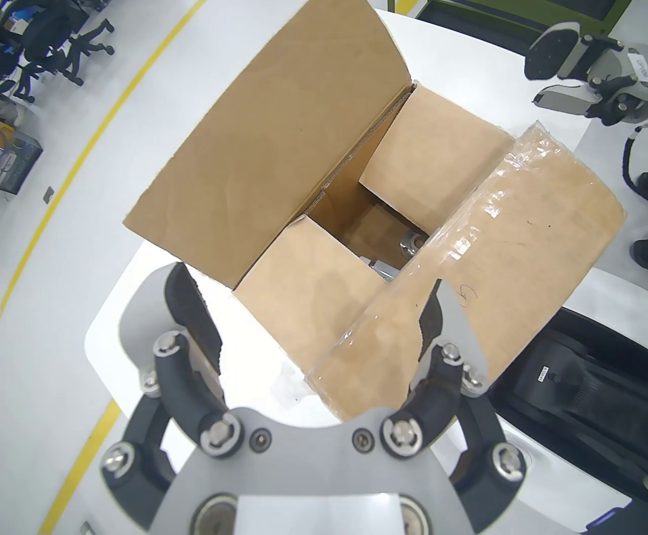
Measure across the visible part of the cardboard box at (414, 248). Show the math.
True size ≈ 32.4 cm
Edge pixels: (231, 85), (523, 345)
Size in the image = √((523 − 231)² + (345 − 85)²) = 391 px
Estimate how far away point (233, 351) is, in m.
0.428
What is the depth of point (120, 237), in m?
1.405
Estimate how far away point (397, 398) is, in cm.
20.2
